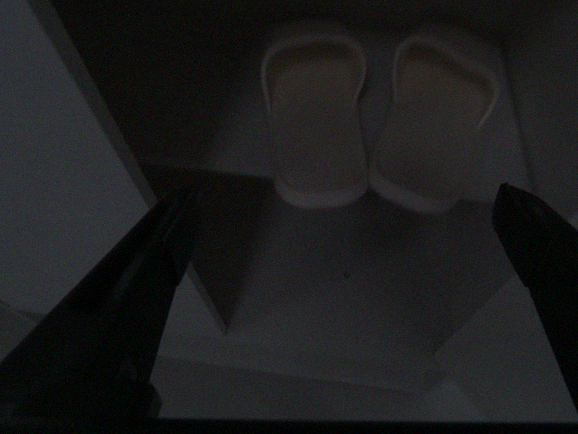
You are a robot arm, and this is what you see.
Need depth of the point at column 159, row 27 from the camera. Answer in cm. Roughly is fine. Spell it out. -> Forty-one centimetres.
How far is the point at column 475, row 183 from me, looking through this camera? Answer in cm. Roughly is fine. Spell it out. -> Twenty-nine centimetres.
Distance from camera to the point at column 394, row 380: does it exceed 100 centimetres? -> No.
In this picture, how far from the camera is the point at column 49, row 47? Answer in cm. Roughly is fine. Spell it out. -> Sixteen centimetres.
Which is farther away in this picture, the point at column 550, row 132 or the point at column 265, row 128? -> The point at column 265, row 128.
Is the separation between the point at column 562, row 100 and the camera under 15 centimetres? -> No.
